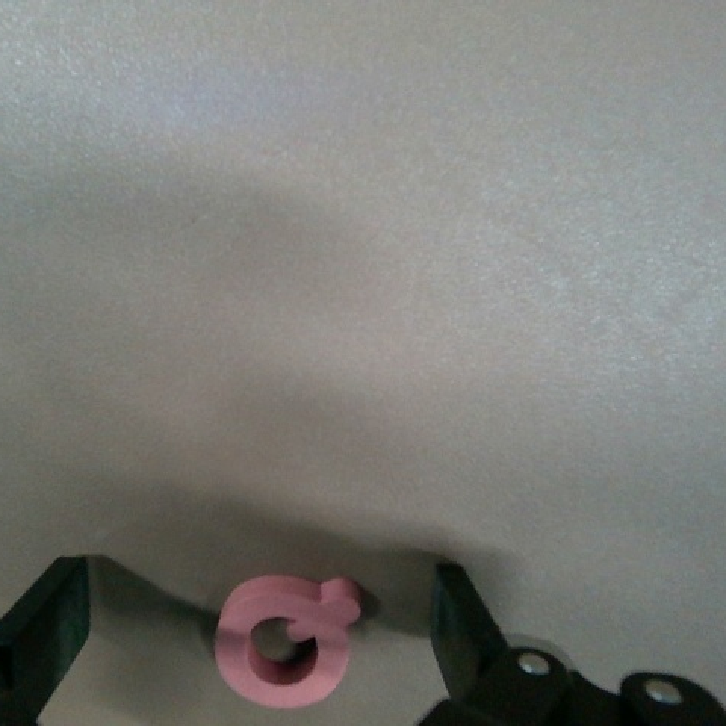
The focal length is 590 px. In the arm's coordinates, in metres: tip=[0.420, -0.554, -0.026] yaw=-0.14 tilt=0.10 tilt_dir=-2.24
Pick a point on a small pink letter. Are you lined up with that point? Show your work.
Small pink letter: pixel (282, 643)
Where the gripper would land: (261, 591)
Gap right in the picture ≈ 0.008 m
Gap up in the picture ≈ -0.005 m
Picture right, in the arm's axes = (cos(yaw), sin(yaw)) = (cos(-0.14), sin(-0.14)) = (0.990, -0.140)
Picture up, in the arm's axes = (-sin(yaw), cos(yaw)) = (0.140, 0.990)
Move = gap right × picture right + gap up × picture up = 0.008 × (0.990, -0.140) + (-0.005) × (0.140, 0.990) = (0.007, -0.006) m
New position = tip + move = (0.420, -0.554) + (0.007, -0.006) = (0.427, -0.560) m
Length of the move = √(0.007² + (-0.006)²) = 0.009 m
Lined up (within 0.02 m)? 0.009 < 0.02, so yes
